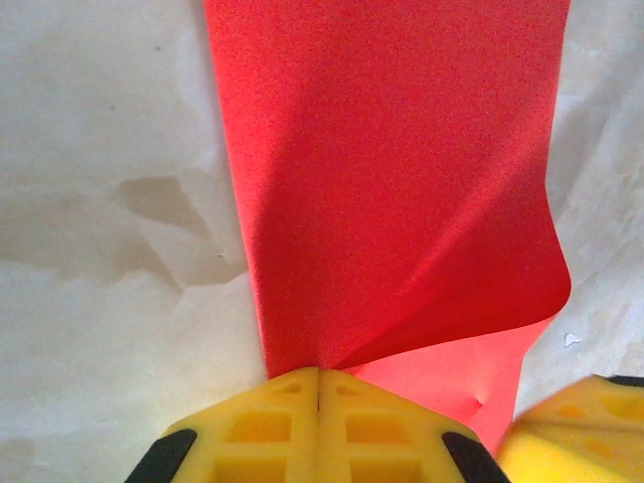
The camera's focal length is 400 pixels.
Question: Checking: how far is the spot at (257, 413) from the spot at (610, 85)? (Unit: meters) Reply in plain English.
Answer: It's about 0.143 m.

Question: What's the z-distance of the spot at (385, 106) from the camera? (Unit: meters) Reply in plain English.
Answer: Depth: 0.082 m.

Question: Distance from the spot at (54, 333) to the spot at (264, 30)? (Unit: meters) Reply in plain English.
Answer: Straight line: 0.059 m.

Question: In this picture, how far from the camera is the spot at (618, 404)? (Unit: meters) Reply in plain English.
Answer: Depth: 0.093 m.

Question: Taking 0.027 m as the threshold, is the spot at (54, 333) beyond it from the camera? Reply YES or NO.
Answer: YES

